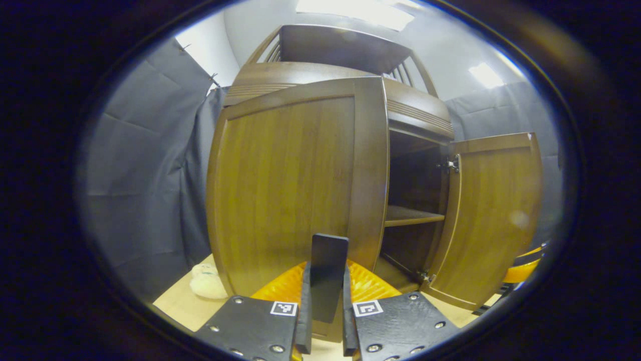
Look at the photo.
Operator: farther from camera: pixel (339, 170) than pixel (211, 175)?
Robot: no
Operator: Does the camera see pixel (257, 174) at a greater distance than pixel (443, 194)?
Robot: no
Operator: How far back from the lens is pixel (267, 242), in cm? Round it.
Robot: 15
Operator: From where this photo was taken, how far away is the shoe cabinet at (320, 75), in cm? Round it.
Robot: 19
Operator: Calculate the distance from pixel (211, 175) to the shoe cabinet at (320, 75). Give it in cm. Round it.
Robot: 22
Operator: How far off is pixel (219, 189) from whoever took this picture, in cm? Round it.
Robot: 17
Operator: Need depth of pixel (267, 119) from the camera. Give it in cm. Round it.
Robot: 15
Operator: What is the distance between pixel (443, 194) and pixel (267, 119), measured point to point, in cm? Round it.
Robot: 27
